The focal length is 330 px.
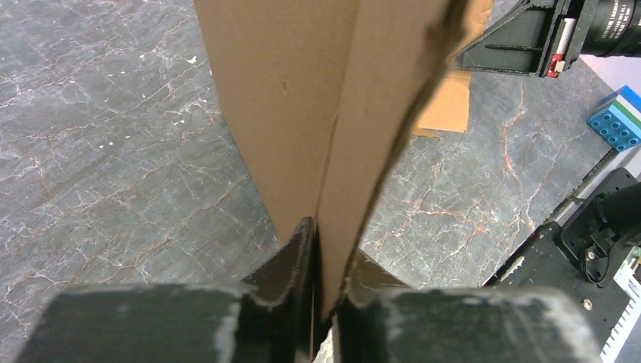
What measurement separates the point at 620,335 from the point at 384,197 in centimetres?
28.8

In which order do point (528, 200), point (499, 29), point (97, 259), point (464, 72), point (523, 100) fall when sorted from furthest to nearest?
point (523, 100)
point (528, 200)
point (464, 72)
point (499, 29)
point (97, 259)

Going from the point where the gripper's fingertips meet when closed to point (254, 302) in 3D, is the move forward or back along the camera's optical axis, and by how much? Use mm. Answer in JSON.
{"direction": "back", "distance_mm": 112}

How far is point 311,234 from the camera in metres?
0.122

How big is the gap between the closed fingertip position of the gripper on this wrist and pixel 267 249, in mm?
139

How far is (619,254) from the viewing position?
14.91 inches

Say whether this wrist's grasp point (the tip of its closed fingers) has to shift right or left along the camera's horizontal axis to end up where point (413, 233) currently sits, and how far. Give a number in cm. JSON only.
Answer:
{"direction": "right", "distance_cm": 8.9}

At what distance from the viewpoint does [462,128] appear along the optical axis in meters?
0.346

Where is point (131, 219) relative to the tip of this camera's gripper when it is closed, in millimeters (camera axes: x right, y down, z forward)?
(-150, 11, 105)

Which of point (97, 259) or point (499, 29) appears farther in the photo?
point (499, 29)

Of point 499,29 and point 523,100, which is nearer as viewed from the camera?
point 499,29

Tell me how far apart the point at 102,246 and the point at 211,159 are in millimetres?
107

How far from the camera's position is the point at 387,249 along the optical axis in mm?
306

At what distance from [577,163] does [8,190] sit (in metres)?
0.612

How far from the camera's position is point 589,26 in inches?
10.92

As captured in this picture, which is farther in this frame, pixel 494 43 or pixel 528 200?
pixel 528 200

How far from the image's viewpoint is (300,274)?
8.5cm

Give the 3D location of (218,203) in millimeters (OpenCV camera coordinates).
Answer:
(-91, 18, 279)

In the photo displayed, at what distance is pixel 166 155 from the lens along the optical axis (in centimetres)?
28.4

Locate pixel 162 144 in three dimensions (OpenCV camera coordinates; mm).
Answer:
(-144, -34, 287)

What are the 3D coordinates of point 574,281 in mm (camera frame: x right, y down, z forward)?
(269, 107, 350)

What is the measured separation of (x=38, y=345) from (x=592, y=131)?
627mm

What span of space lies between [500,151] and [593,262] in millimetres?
157

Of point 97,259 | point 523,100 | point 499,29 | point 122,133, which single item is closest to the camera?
point 97,259

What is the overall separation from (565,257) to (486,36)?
257mm

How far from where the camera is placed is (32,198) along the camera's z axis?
241 mm

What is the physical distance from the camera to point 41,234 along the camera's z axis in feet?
0.765
